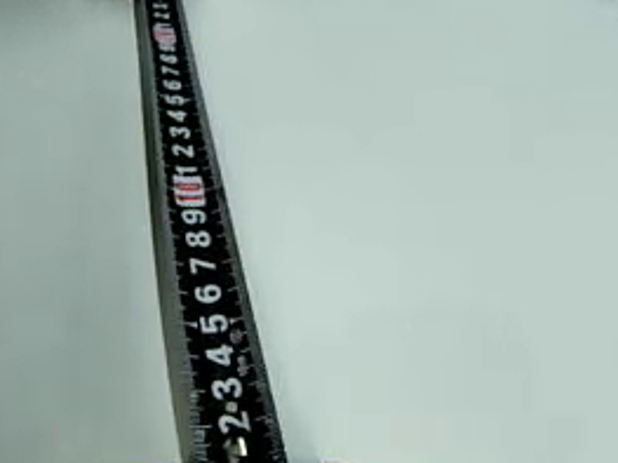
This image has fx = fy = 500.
Which one's nearer, the spot at (x=595, y=327) or the spot at (x=113, y=102)?
the spot at (x=595, y=327)
For my depth test, please say which of the spot at (x=128, y=57) and the blade @ (x=203, y=262) is the farther object.
the spot at (x=128, y=57)
How far into the scene is the spot at (x=609, y=292), counting from the camera?
about 0.177 m
What's the camera's distance to the spot at (x=501, y=85)?
about 0.234 m
